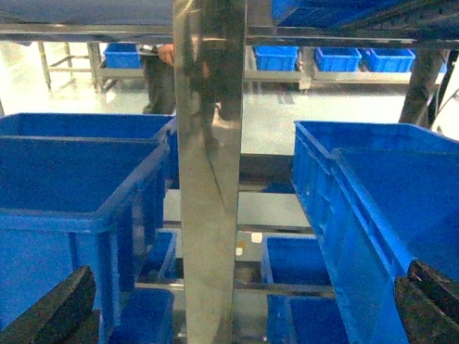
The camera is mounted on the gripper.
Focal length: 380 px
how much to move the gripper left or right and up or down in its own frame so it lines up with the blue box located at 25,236 left: 19.8 cm, down: 16.3 cm
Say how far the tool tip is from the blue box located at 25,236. approx 33.8 cm
